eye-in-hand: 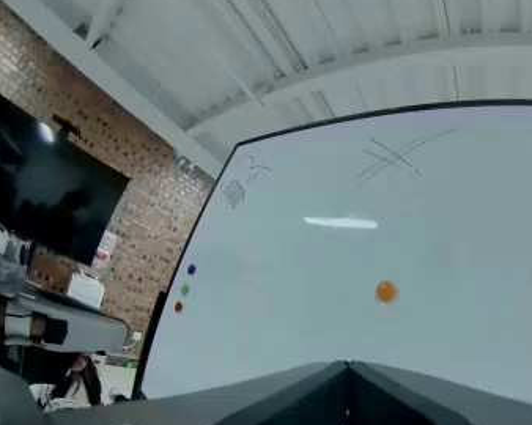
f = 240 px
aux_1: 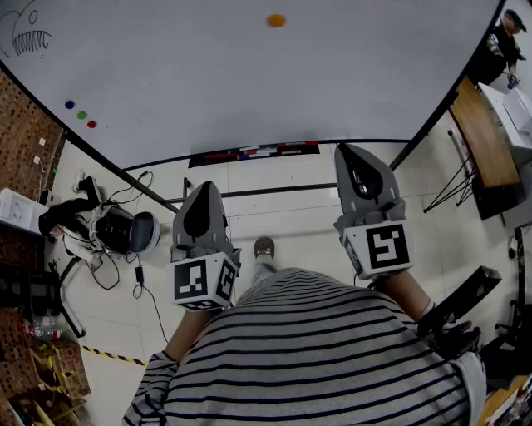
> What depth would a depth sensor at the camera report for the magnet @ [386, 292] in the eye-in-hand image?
0.307m
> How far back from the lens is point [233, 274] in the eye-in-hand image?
0.561m
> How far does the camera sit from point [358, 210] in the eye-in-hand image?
0.421m
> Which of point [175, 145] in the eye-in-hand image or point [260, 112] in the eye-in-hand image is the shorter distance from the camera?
Point [260, 112] in the eye-in-hand image
